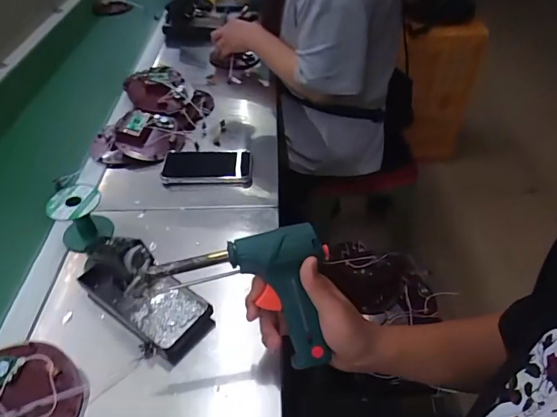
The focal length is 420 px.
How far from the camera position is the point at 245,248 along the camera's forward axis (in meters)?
0.40

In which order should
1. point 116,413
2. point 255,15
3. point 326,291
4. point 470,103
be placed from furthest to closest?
point 470,103, point 255,15, point 116,413, point 326,291

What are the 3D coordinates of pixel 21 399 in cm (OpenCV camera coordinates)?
(-25.9, 19.3, 41.9)

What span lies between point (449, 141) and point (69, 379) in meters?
1.77

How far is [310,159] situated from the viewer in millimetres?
1001

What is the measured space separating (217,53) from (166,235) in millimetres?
566

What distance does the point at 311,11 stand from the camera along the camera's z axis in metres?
0.76

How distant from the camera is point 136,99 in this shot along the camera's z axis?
2.663 ft

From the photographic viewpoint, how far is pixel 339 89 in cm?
82.3

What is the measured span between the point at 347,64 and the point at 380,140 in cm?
26.4

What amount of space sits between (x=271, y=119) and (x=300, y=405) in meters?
0.65

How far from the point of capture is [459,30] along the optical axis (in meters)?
1.51

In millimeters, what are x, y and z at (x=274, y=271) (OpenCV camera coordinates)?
(-4, 60, 399)

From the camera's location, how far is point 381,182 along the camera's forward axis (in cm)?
113.7

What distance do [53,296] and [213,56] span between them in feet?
2.38

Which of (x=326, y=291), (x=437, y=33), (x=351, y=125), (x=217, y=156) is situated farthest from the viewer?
(x=437, y=33)

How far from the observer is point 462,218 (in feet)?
3.87

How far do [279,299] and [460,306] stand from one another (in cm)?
94.1

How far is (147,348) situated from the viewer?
1.548ft

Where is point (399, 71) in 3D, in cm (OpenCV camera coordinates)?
(28.3, -32.1, 96.7)

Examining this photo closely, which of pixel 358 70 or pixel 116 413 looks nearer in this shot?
pixel 116 413

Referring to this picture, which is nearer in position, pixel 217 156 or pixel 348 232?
pixel 217 156

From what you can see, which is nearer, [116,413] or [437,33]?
[116,413]
